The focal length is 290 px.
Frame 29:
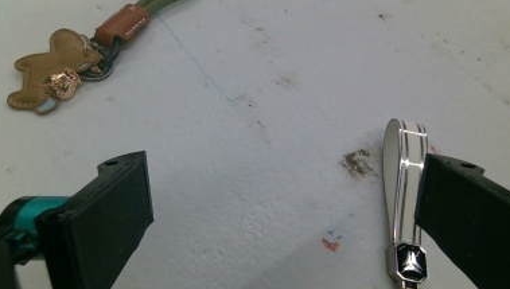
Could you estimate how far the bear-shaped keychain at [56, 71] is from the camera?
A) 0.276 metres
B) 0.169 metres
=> B) 0.169 metres
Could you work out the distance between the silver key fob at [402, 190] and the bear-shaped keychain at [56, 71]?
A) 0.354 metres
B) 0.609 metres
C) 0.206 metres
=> C) 0.206 metres
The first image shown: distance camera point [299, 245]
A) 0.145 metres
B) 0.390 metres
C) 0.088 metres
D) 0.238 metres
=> A) 0.145 metres
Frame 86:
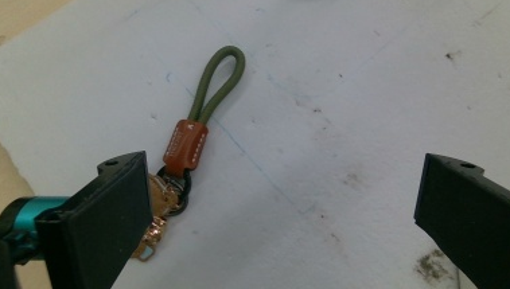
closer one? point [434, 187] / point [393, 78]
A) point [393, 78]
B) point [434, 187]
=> B) point [434, 187]
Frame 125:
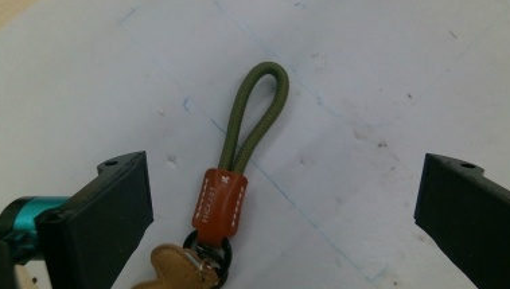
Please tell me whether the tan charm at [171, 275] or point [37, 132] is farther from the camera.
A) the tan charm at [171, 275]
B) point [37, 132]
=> B) point [37, 132]
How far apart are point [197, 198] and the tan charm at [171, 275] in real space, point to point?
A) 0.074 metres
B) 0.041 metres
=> B) 0.041 metres
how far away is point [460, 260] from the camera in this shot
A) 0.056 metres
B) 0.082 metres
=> B) 0.082 metres
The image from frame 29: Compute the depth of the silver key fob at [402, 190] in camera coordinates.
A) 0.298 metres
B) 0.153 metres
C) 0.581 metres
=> B) 0.153 metres
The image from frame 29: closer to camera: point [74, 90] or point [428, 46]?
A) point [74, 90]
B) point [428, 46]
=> A) point [74, 90]
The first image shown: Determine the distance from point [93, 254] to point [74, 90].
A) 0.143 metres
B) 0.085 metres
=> A) 0.143 metres
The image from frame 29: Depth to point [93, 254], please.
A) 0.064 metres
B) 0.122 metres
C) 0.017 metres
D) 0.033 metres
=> A) 0.064 metres
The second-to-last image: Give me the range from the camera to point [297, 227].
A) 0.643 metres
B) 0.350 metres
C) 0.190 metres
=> C) 0.190 metres
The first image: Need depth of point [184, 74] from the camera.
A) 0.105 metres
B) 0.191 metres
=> B) 0.191 metres
